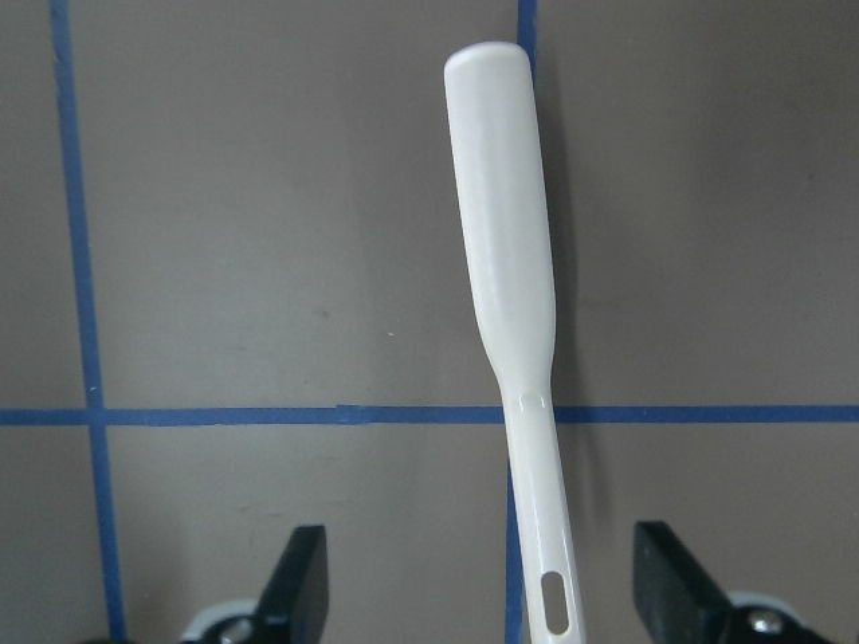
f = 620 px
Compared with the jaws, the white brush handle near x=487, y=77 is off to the right.
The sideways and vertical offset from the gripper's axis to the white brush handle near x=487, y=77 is 0.012 m right and 0.154 m up.
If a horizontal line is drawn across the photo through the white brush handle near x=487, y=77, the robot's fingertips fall below it.
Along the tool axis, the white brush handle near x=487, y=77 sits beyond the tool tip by 0.124 m.
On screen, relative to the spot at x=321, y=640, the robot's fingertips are higher.
